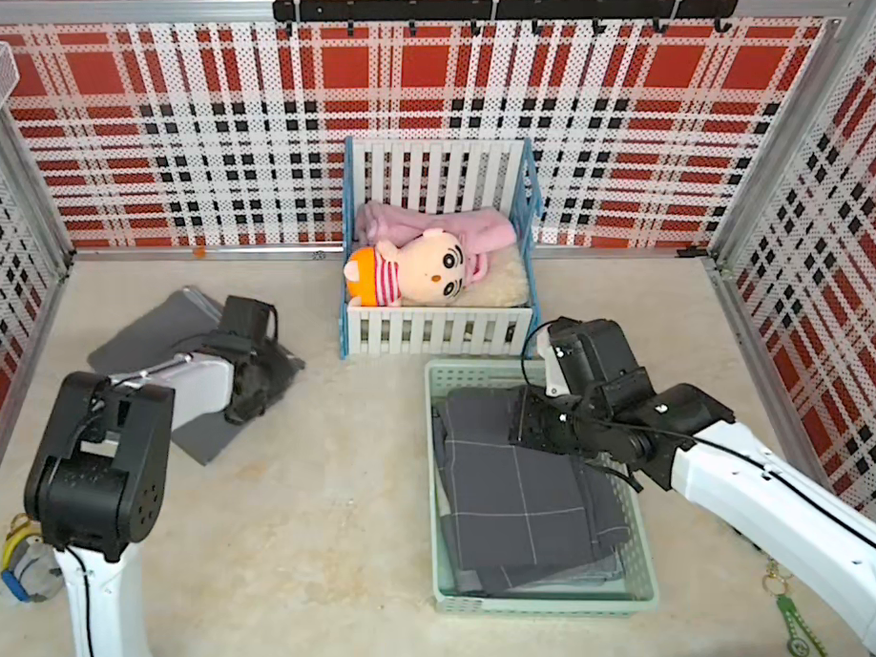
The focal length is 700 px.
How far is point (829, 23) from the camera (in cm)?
94.3
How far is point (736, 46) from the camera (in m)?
0.984
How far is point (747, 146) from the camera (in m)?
1.119
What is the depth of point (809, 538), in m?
0.473
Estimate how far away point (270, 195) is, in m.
1.207
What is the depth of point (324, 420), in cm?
103.2
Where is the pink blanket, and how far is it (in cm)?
(376, 223), 107.7 cm
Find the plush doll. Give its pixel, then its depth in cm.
(433, 266), 101.6 cm
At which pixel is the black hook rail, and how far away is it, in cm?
(473, 10), 90.1 cm
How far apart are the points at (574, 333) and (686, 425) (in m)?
0.129
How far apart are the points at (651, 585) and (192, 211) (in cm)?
91.7
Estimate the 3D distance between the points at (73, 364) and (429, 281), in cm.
56.5
